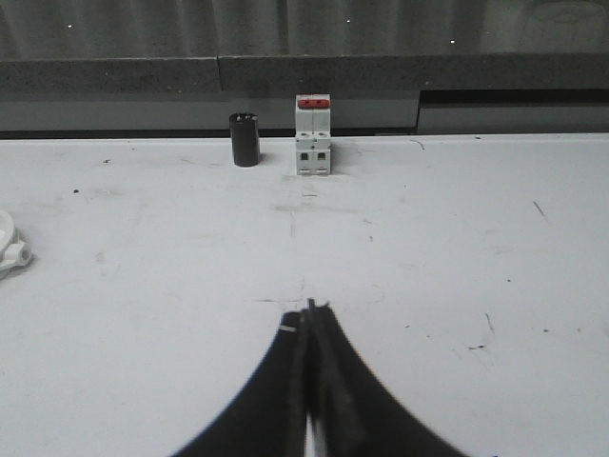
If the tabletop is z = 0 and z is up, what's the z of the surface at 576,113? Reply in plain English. Its height is 23 mm.
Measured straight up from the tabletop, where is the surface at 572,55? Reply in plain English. Its height is 95 mm.
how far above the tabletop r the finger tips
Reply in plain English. I'd estimate 150 mm.
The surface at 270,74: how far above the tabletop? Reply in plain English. Its height is 77 mm.
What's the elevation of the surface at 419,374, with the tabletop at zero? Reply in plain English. It's 0 mm up.
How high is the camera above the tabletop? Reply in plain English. It's 243 mm up.
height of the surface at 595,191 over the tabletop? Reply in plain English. It's 0 mm up.
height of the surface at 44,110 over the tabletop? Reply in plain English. Its height is 36 mm.
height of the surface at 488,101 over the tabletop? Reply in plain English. Its height is 36 mm.
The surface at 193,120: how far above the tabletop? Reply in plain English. Its height is 21 mm.
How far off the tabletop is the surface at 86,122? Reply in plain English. Its height is 20 mm.
